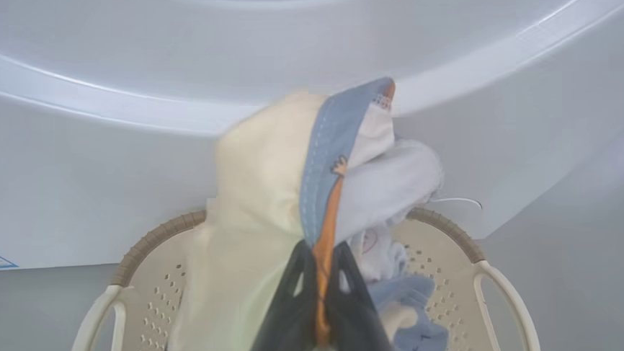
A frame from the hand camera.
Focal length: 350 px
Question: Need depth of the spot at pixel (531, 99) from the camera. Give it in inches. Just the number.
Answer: 8.6

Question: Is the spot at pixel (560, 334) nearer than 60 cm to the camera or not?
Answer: yes

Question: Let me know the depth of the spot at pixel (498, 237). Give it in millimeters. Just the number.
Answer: 456

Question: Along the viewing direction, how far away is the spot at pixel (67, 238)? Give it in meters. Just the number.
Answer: 0.305

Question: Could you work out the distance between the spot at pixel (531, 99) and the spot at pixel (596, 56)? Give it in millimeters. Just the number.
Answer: 40

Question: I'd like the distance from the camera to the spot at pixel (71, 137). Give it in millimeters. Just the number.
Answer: 208

